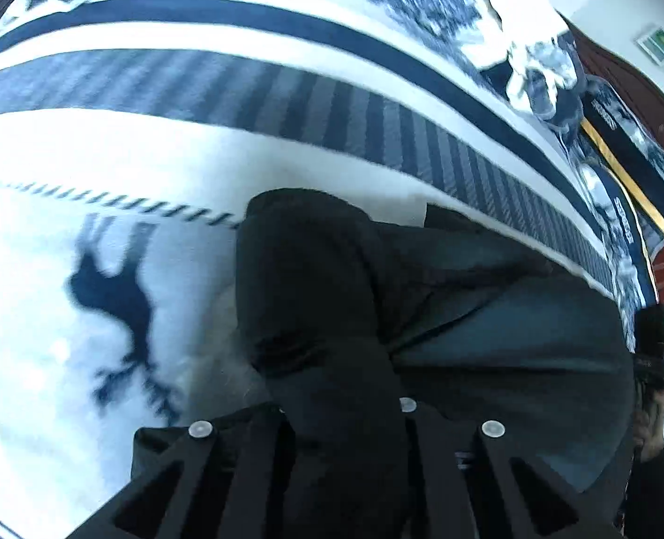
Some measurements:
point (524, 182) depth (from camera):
349 mm.
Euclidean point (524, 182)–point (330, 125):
320 mm.
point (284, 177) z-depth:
184 mm.
